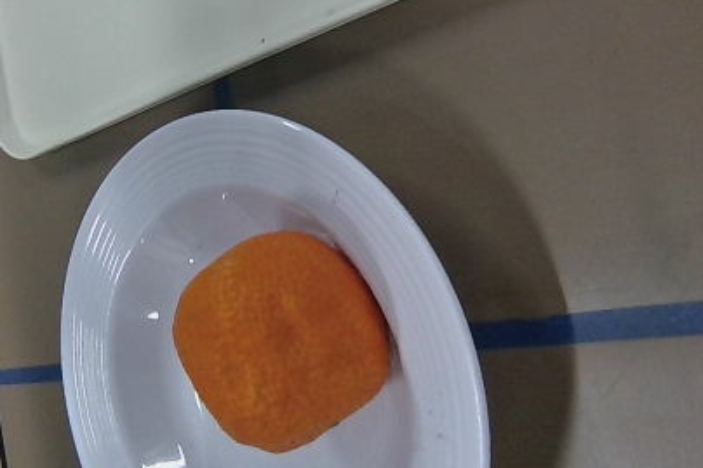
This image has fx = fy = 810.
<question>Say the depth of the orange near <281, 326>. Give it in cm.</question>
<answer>25.9 cm or so.</answer>
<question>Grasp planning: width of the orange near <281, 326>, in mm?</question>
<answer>Around 67 mm, I'd say.</answer>
